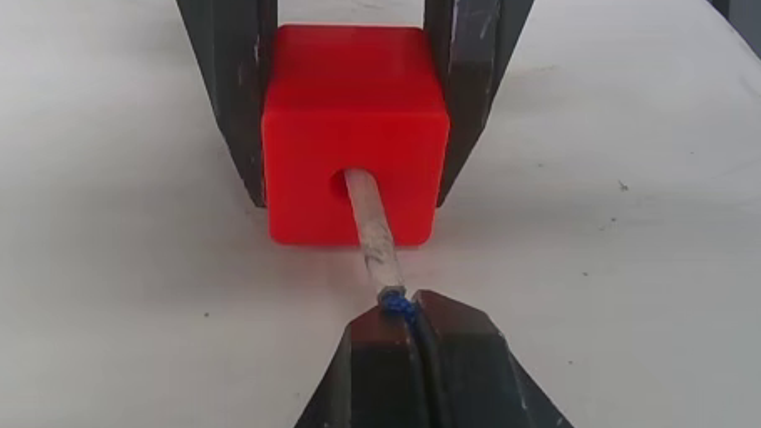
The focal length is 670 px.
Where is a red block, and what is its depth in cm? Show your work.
Pixel: (353, 99)
Endpoints: (263, 135), (447, 135)
Size in the image = 447 - 263 = 184 px
Actual size: about 2.7 cm
Distance = focal length * actual size / size in the image = 670 * 2.7 / 184 = 9.8 cm
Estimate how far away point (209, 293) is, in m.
0.109
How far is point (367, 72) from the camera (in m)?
0.102
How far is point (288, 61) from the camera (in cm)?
10.4
